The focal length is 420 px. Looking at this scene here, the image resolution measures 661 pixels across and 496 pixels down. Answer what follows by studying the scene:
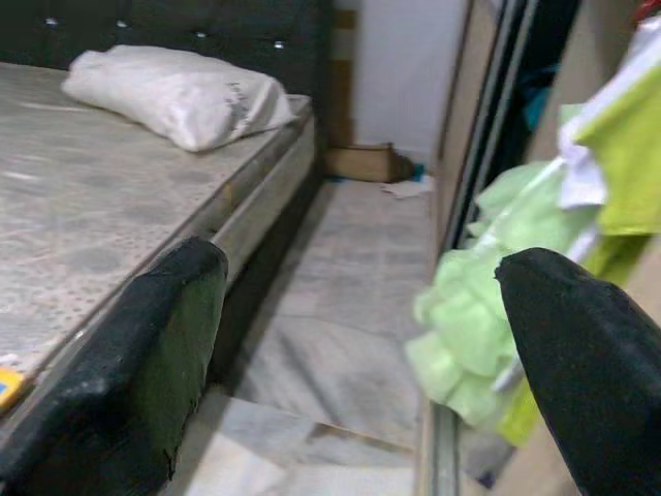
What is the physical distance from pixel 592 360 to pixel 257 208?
95.7cm

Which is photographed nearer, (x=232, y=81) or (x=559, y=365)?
(x=559, y=365)

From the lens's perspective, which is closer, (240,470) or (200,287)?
(200,287)

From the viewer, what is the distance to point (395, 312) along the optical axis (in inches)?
45.63

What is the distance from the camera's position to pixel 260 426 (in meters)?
0.876

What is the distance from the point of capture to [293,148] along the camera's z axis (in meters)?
1.211

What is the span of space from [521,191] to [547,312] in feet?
1.920

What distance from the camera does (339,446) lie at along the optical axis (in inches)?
33.99

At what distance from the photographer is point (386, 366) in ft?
3.333

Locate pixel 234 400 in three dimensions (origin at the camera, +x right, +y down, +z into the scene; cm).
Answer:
(-20.6, 33.7, 92.0)

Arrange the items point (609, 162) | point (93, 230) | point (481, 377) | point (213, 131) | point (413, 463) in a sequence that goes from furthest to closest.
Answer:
point (213, 131) > point (413, 463) > point (93, 230) > point (481, 377) > point (609, 162)

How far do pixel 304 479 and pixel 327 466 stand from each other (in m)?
0.053

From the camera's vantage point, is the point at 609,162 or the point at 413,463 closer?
the point at 609,162

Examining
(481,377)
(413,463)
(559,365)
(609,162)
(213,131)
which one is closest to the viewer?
(559,365)

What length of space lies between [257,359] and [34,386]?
56.9cm

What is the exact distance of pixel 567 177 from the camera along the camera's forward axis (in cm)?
46.1

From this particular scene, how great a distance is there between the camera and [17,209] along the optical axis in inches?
29.63

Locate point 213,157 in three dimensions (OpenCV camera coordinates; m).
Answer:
(-0.269, -0.207, 0.973)

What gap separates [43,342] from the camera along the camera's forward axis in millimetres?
522

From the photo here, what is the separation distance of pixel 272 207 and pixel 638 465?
1.066m

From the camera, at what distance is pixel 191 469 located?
80.7 centimetres

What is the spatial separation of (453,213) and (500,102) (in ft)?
0.893

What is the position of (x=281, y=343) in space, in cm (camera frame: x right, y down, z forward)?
(-12.0, 24.5, 106.0)
